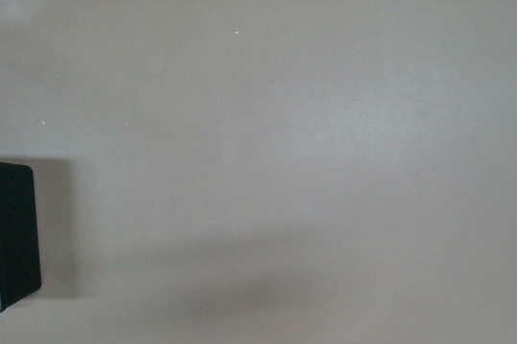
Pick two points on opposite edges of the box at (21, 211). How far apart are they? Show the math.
Physical size ≈ 22.3 cm
Endpoints: (21, 164), (21, 299)
Apparent size = 299 - 164 = 135 px
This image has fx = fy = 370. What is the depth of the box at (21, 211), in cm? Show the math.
Distance from the camera = focal length × physical size / apparent size = 370 × 22.3 / 135 = 61.1 cm
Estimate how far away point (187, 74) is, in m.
0.622
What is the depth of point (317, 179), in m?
0.647
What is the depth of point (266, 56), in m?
0.618
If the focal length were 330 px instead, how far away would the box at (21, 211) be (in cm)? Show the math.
Distance from the camera = focal length × physical size / apparent size = 330 × 22.3 / 135 = 54.5 cm
